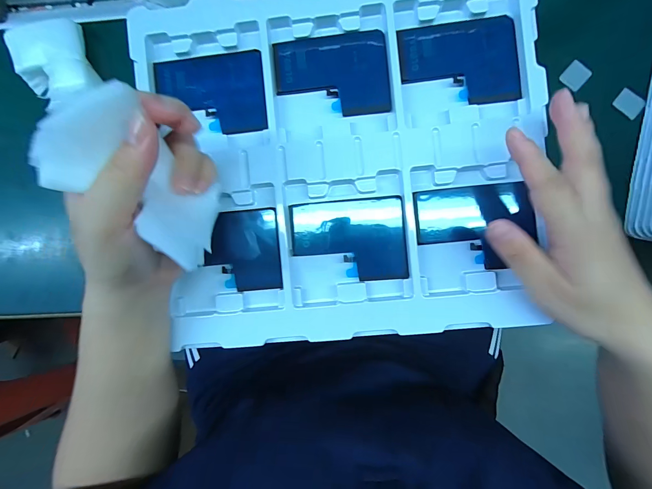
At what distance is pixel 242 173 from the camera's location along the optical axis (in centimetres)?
24.1

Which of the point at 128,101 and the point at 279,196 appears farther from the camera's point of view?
the point at 279,196

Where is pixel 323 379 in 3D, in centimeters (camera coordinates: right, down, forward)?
(-0.2, 12.4, 27.8)

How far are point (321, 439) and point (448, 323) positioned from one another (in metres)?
0.12

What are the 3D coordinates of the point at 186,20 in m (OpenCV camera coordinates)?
(-0.112, -0.180, 0.244)

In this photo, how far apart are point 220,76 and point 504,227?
0.24 meters

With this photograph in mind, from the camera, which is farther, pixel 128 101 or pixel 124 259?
pixel 124 259

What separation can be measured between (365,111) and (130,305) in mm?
221

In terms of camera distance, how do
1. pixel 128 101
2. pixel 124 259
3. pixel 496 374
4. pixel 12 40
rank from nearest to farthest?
pixel 128 101 < pixel 124 259 < pixel 12 40 < pixel 496 374

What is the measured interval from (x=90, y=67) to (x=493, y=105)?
375mm

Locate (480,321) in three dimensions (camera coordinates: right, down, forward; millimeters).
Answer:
(118, 59, 233)

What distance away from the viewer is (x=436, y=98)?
242mm

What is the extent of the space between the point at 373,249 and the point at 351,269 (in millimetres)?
23

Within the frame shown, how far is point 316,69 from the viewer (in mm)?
245

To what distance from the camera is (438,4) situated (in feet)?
0.78

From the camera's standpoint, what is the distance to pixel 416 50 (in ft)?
0.79

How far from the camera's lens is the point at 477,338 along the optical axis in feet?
1.43

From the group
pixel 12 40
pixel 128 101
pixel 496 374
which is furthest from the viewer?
pixel 496 374

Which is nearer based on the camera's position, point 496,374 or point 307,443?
point 307,443

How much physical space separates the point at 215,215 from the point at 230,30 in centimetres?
15.6

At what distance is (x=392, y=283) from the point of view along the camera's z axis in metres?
0.24

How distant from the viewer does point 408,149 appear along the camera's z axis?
0.24 m

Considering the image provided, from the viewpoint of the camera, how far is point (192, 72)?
0.25 m
